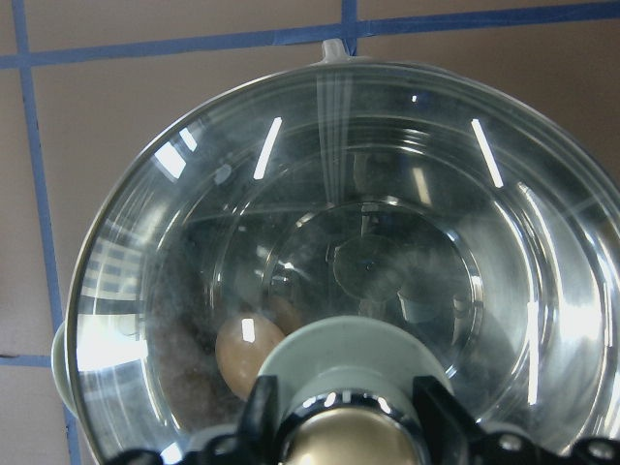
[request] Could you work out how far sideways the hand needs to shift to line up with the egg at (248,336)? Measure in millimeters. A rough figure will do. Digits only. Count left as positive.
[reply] 49
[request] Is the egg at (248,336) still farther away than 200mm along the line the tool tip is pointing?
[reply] No.
